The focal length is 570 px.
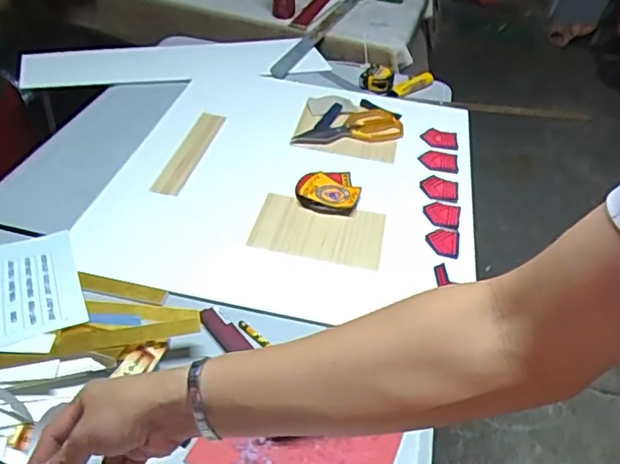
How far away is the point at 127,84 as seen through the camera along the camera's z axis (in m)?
1.188

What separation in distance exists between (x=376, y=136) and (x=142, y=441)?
31.70 inches

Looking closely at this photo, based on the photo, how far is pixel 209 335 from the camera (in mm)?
703

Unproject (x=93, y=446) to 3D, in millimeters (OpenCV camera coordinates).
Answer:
(-158, 156, 419)

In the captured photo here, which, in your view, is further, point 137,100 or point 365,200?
point 137,100

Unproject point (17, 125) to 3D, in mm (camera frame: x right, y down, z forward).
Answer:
(-612, -222, 1207)

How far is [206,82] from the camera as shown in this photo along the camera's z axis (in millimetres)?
1224

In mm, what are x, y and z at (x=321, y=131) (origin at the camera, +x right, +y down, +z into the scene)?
(21, -192, 1094)

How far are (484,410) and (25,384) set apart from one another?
1.618ft

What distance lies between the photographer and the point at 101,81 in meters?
1.185

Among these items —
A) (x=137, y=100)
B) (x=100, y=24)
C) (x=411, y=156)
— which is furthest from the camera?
(x=100, y=24)

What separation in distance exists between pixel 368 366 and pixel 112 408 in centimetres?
18.5

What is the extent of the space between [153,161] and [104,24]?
924 millimetres

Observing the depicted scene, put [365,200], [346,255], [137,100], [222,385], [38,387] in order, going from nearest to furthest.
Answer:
1. [222,385]
2. [38,387]
3. [346,255]
4. [365,200]
5. [137,100]

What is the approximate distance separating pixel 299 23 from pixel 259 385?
1321 mm

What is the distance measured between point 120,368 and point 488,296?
44.6 cm

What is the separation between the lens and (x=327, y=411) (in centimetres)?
37.6

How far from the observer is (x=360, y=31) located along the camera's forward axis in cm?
154.0

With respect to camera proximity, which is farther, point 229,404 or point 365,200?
point 365,200

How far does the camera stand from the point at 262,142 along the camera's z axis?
116.8cm

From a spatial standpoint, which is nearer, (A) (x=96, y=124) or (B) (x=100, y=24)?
(A) (x=96, y=124)

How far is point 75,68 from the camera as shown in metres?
1.228

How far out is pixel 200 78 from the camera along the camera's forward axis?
4.056 ft
